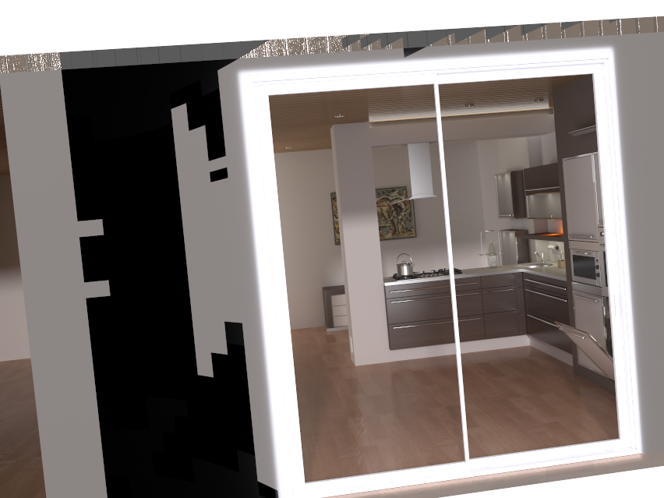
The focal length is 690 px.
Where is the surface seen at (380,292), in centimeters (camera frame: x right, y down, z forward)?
(55, 49, 775)

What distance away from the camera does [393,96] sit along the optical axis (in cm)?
600

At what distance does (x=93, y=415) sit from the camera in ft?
13.5

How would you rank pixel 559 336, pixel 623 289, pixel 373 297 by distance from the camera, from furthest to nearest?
pixel 373 297
pixel 559 336
pixel 623 289

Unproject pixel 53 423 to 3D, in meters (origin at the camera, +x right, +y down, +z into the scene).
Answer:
(-1.63, 1.02, 4.10)

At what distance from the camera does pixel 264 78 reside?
4.13 meters

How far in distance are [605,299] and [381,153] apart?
17.7 ft

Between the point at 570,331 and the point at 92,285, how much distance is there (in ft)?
12.2

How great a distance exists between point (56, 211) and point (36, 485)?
2.18 metres

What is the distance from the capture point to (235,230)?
4147mm

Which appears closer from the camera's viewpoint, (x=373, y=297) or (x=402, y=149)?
(x=373, y=297)

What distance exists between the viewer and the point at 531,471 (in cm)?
439

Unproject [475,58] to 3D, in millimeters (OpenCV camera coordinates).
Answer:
(889, -1180, 4234)

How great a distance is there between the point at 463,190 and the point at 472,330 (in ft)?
11.6

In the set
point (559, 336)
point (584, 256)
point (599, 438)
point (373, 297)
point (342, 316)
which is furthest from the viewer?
point (342, 316)

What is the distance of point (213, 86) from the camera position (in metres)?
4.10

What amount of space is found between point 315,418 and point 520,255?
392 centimetres

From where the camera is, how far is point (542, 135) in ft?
26.9

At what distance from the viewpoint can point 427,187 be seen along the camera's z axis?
25.6 ft

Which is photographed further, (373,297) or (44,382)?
(373,297)

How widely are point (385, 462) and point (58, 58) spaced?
330 centimetres

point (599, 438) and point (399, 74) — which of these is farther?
point (599, 438)

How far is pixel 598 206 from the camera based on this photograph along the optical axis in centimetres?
576
